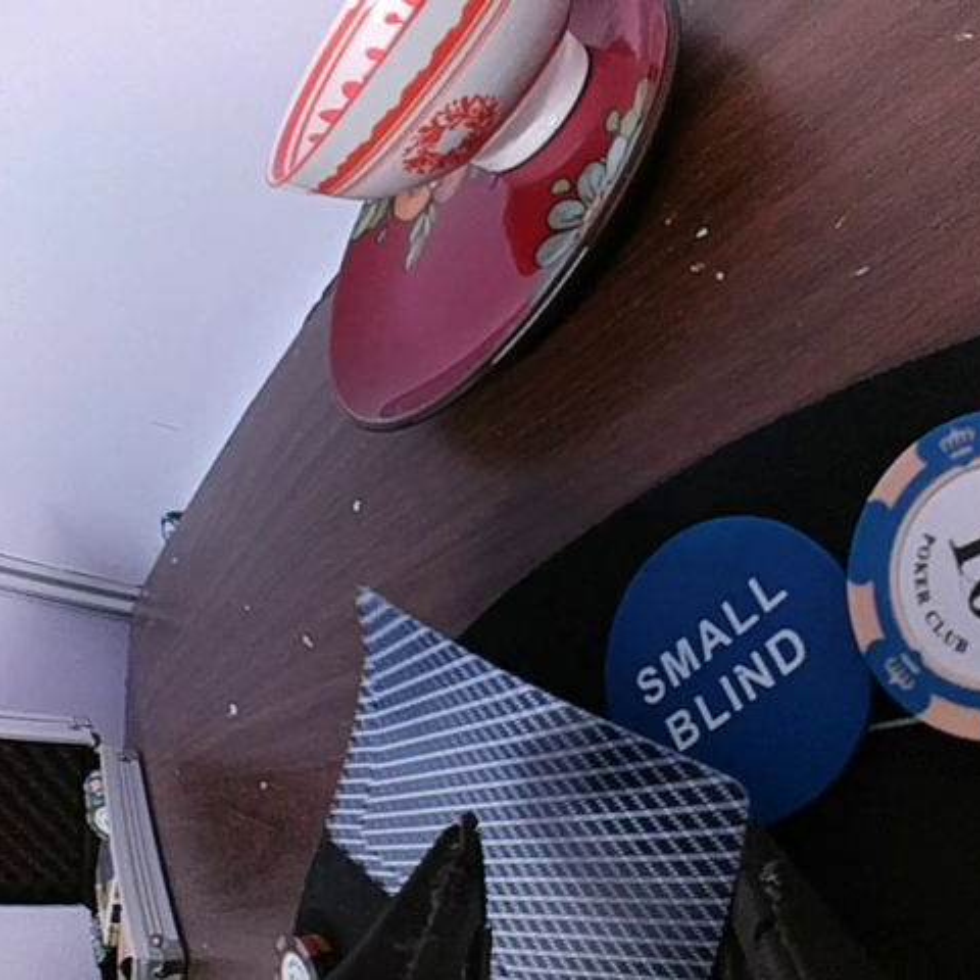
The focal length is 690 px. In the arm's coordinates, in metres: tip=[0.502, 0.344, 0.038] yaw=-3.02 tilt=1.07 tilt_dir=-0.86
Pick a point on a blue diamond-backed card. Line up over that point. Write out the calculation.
Blue diamond-backed card: at (611, 836)
Going straight down, the gripper lands at: (647, 849)
Offset right in the picture ≈ -0.007 m
Offset up in the picture ≈ 0.002 m
Picture right, in the arm's axes = (cos(yaw), sin(yaw)) = (cos(-3.02), sin(-3.02)) = (-0.993, -0.121)
Picture up, in the arm's axes = (-sin(yaw), cos(yaw)) = (0.121, -0.993)
Move = offset right * picture right + offset up * picture up = -0.007 * (-0.993, -0.121) + 0.002 * (0.121, -0.993) = (0.007, -0.001) m
New position = tip + move = (0.502, 0.344) + (0.007, -0.001) = (0.509, 0.343) m
Distance to move = sqrt(0.007^2 + (-0.001)^2) = 0.007 m
Already lined up (within 0.02 m)? 0.007 < 0.02, so yes
